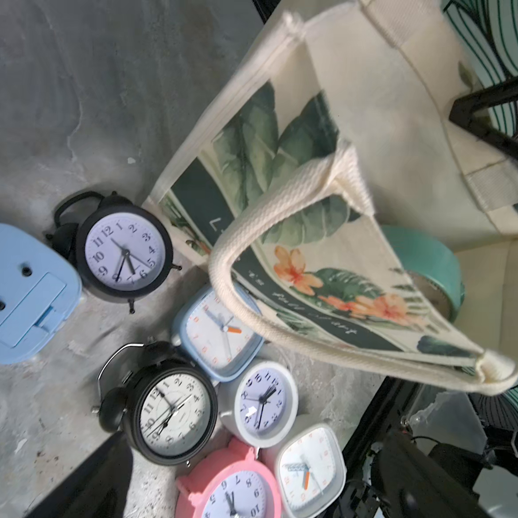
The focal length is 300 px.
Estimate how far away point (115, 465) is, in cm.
8.2
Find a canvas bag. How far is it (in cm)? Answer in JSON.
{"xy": [322, 148], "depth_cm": 13.4}
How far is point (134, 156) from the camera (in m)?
0.34
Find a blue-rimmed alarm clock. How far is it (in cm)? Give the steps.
Location: (219, 342)
Edge pixels: (184, 306), (245, 367)
Apparent span = sqrt((245 - 184)^2 + (367 - 306)^2) = 86 px
Physical span: about 9.4 cm
Distance = focal length * physical span / apparent span = 300 * 9.4 / 86 = 32.8 cm
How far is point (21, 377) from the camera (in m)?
0.26
